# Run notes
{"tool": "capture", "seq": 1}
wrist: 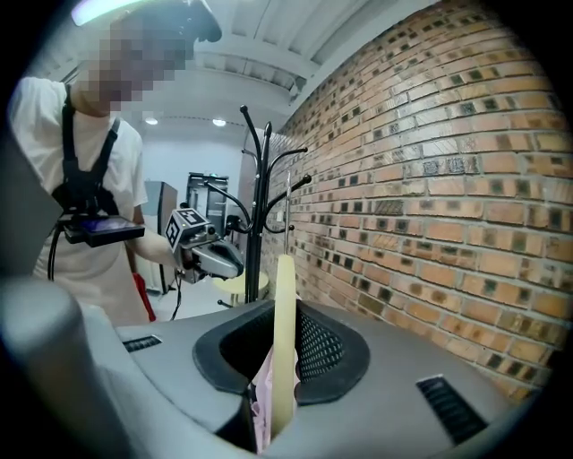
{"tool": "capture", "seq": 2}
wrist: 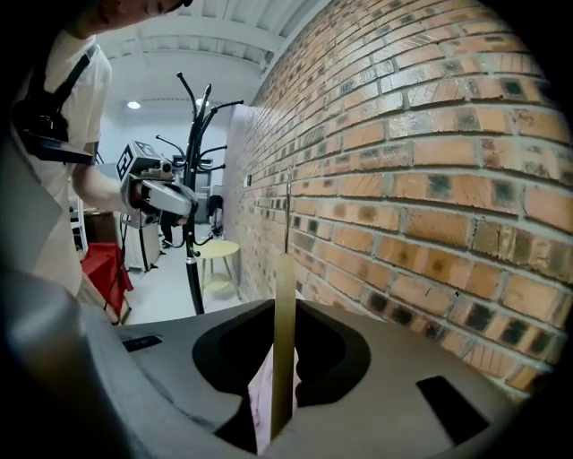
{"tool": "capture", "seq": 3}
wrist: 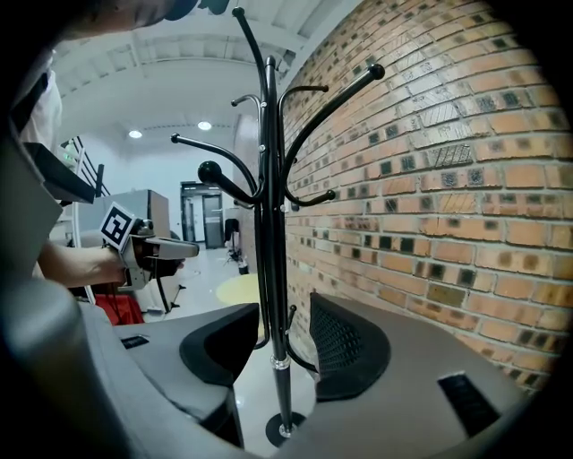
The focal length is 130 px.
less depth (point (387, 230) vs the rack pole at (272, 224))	The rack pole at (272, 224).
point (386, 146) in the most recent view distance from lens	0.352 m.
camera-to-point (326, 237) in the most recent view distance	0.695 m.
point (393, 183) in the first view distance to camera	0.394 m.
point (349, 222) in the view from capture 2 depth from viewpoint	0.317 m.
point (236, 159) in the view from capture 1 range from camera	5.338 m.
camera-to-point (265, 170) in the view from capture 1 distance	0.442 m.
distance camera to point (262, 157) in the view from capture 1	0.437 m.
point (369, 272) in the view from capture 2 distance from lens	0.267 m.
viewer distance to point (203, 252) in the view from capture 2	1.308 m.
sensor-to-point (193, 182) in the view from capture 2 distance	0.466 m.
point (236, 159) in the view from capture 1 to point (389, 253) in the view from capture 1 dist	6.401 m.
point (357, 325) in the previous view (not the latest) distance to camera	0.062 m.
